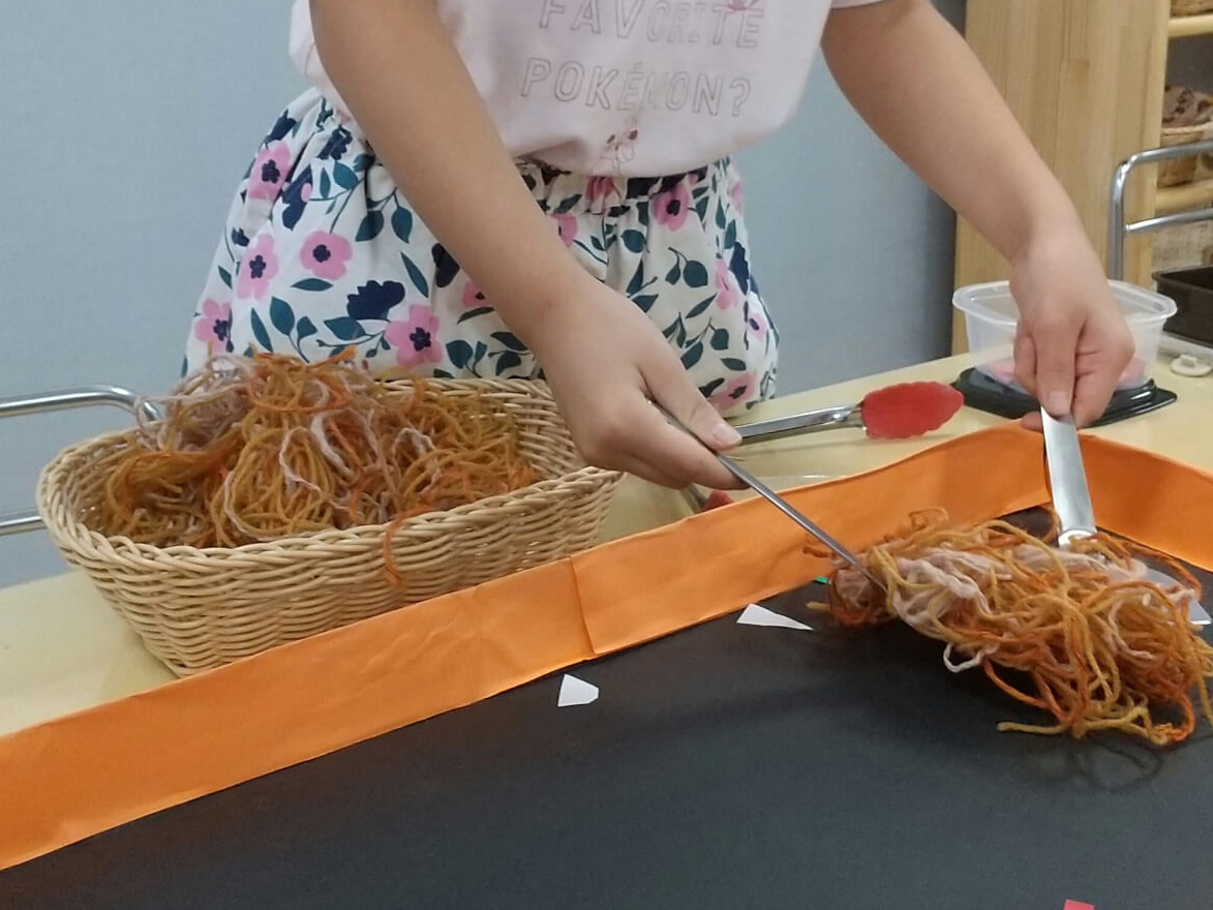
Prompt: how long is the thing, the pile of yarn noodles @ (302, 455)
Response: About 7.7 inches, I think.

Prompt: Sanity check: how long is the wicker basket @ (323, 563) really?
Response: It's 9.1 inches long.

